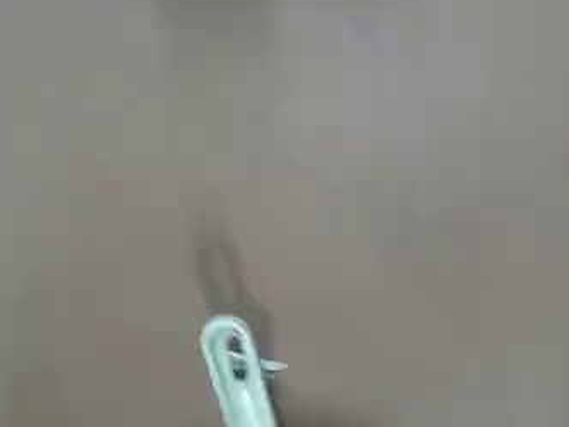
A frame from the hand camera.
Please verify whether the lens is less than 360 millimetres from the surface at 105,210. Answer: Nope
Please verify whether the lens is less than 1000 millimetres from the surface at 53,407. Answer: Yep
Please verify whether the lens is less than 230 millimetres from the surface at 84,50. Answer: Nope
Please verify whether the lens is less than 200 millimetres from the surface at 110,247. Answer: Nope
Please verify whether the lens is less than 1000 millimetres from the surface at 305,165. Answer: Yep
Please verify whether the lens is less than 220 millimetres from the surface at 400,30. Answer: Nope
